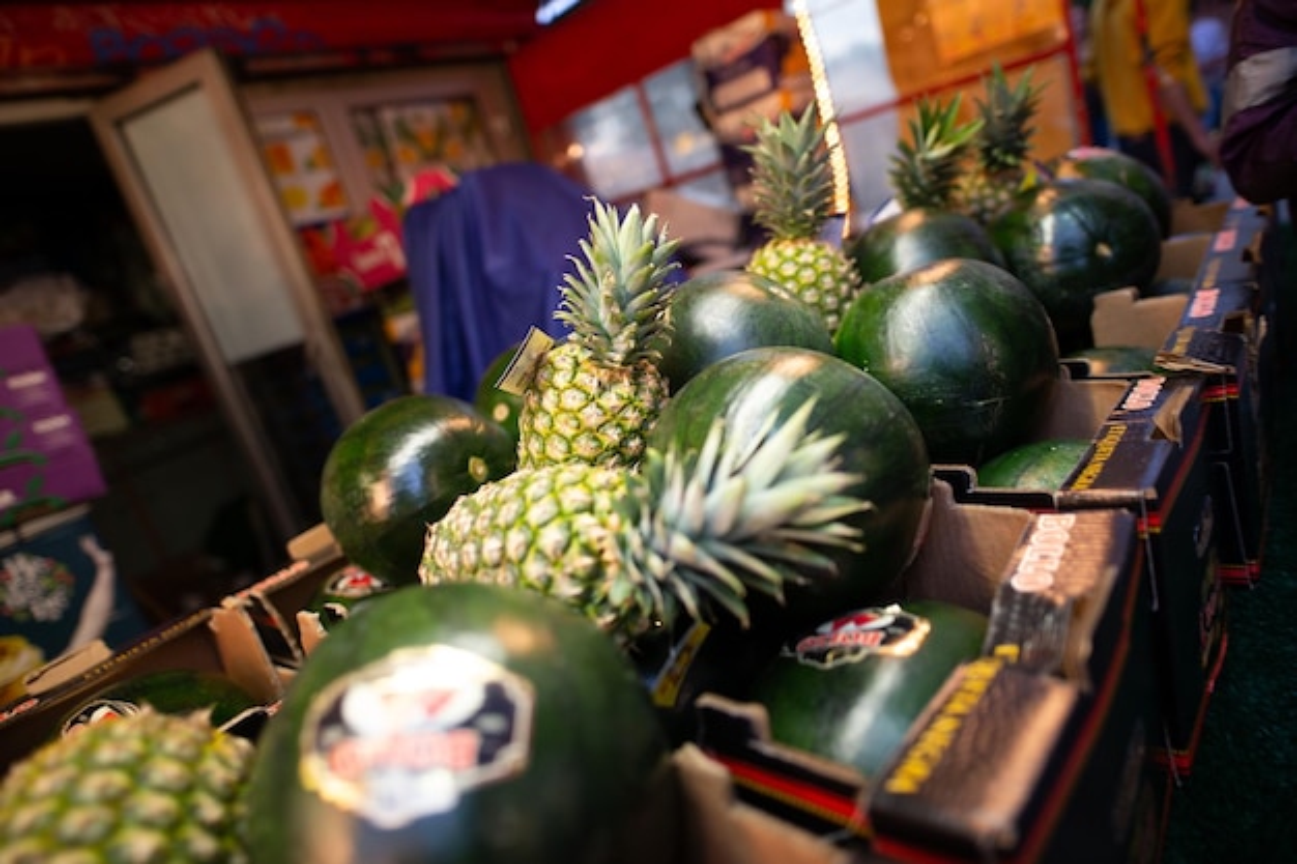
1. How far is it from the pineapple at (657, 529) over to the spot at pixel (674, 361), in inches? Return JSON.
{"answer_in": 14.8}
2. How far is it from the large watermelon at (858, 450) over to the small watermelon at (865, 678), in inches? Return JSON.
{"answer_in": 6.4}
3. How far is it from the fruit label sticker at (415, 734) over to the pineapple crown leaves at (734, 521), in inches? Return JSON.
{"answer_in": 8.8}
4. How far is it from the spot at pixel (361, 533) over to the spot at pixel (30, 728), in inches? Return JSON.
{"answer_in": 14.4}
